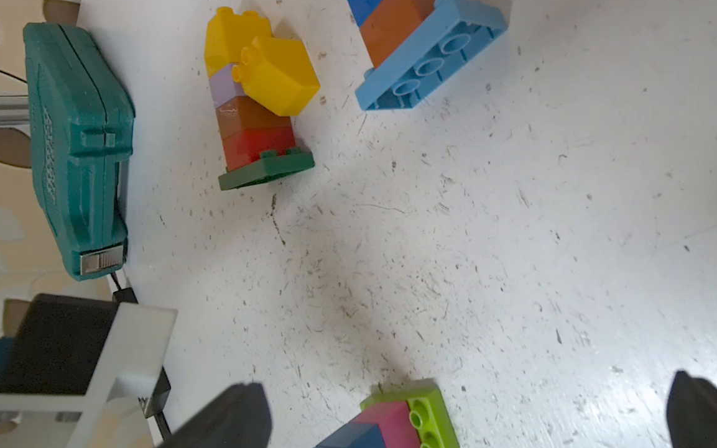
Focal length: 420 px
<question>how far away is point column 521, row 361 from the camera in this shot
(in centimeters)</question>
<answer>18</answer>
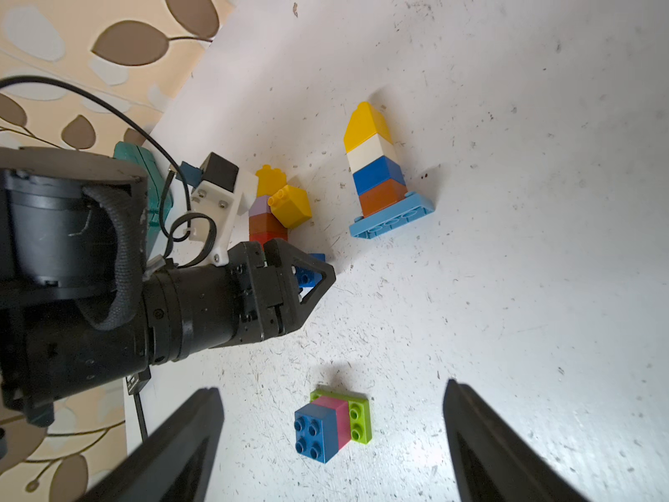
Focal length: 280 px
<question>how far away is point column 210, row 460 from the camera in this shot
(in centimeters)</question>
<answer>10</answer>
